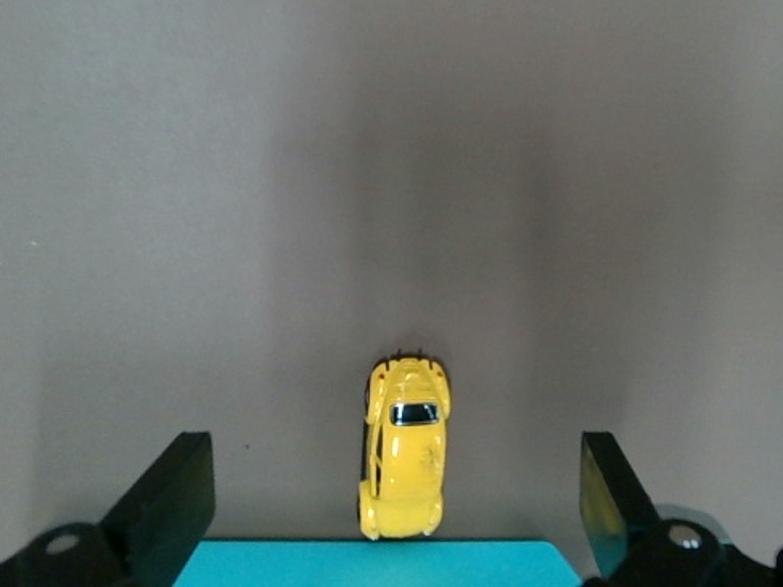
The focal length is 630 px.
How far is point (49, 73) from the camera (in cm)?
28.4
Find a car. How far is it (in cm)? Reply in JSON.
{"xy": [409, 386], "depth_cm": 33.2}
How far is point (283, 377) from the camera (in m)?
0.336
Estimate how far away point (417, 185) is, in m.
0.333
